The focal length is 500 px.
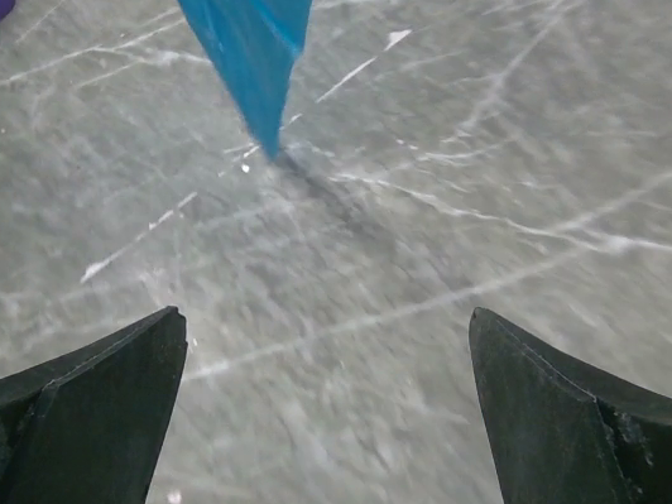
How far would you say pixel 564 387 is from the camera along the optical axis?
88mm

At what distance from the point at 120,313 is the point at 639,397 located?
361 millimetres

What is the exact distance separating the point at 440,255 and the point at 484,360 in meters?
0.232

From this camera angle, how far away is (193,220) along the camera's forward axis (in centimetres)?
38.4

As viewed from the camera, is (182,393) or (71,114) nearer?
(182,393)

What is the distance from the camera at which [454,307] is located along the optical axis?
355 mm

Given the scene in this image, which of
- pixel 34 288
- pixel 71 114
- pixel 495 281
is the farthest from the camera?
pixel 71 114

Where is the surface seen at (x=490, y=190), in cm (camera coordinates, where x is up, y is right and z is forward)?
(4.6, 11.6, 37.1)

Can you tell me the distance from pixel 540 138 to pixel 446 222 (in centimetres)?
9.9

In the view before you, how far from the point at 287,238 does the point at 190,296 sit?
0.277 ft

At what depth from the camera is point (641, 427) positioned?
0.215 ft

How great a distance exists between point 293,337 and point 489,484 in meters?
0.167

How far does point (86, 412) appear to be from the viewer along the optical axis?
0.310 feet

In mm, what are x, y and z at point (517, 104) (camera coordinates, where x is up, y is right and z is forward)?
(115, 141, 383)

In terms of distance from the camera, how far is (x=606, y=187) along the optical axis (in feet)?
1.195

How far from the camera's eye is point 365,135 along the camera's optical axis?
38.7 cm

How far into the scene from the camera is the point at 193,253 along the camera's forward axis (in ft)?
1.241

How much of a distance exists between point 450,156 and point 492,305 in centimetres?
11.7

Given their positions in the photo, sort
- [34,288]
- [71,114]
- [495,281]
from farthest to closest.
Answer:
1. [71,114]
2. [34,288]
3. [495,281]

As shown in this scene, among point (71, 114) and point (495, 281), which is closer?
point (495, 281)

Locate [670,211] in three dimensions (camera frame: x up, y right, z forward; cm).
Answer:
(3.0, 24.5, 35.7)

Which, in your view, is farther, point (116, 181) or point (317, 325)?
point (116, 181)

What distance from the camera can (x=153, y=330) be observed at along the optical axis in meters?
0.127
